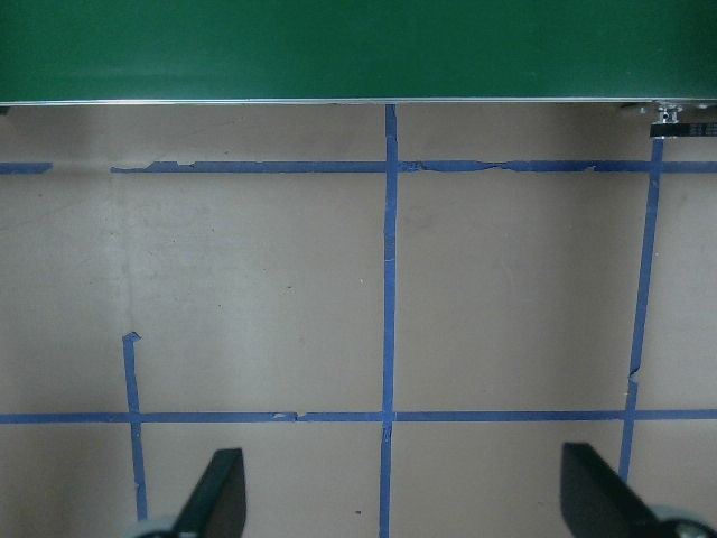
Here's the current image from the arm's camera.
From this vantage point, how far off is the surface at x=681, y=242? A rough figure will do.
About 48 cm.
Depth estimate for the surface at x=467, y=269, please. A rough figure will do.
About 49 cm from the camera.
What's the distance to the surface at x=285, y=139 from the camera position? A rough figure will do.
The depth is 46 cm.
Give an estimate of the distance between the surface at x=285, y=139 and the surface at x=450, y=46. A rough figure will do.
My estimate is 16 cm.
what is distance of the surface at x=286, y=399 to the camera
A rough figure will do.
The camera is 51 cm from the surface at x=286, y=399.
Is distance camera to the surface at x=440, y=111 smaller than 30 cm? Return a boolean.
False
